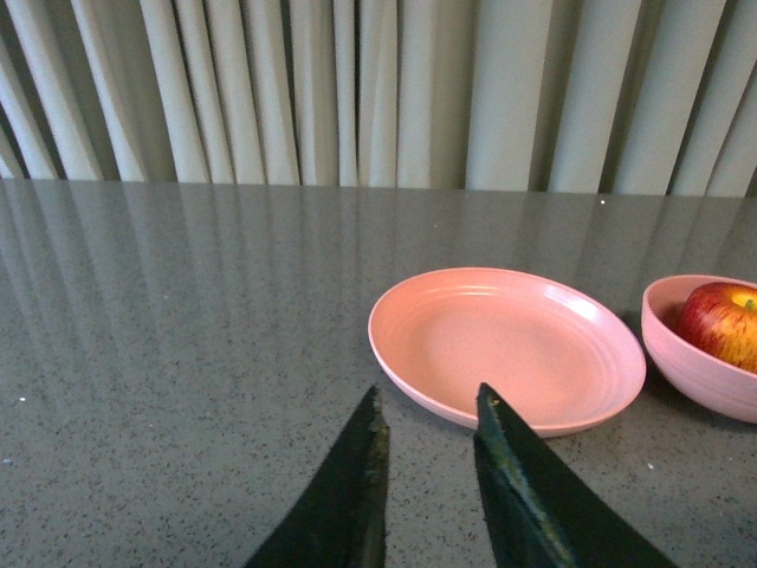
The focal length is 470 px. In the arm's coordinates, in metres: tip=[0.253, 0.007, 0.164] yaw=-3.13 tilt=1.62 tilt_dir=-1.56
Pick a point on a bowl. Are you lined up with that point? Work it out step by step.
Bowl: at (698, 367)
Where the gripper would land if lowered straight down: below the image
Gap right in the image: about 0.187 m
Gap up in the image: about 0.148 m
Image right, in the arm's axes = (cos(yaw), sin(yaw)) = (cos(-3.13), sin(-3.13)) = (-1.000, -0.012)
Image up, in the arm's axes = (-sin(yaw), cos(yaw)) = (0.012, -1.000)
Move = gap right * image right + gap up * image up = 0.187 * (-1.000, -0.012) + 0.148 * (0.012, -1.000) = (-0.185, -0.150) m
New position = tip + move = (0.253, 0.007) + (-0.185, -0.150) = (0.068, -0.143) m
Distance to move = sqrt((-0.185)^2 + (-0.150)^2) = 0.238 m
Lined up (within 0.02 m)? 0.238 >= 0.02, so no
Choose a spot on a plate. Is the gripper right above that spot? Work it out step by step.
Plate: at (508, 342)
Where the gripper would land if lowered straight down: below the image
Gap right in the image: about 0.099 m
Gap up in the image: about 0.234 m
Image right, in the arm's axes = (cos(yaw), sin(yaw)) = (cos(-3.13), sin(-3.13)) = (-1.000, -0.012)
Image up, in the arm's axes = (-sin(yaw), cos(yaw)) = (0.012, -1.000)
Move = gap right * image right + gap up * image up = 0.099 * (-1.000, -0.012) + 0.234 * (0.012, -1.000) = (-0.096, -0.235) m
New position = tip + move = (0.253, 0.007) + (-0.096, -0.235) = (0.157, -0.228) m
Distance to move = sqrt((-0.096)^2 + (-0.235)^2) = 0.254 m
Lined up (within 0.02 m)? 0.254 >= 0.02, so no
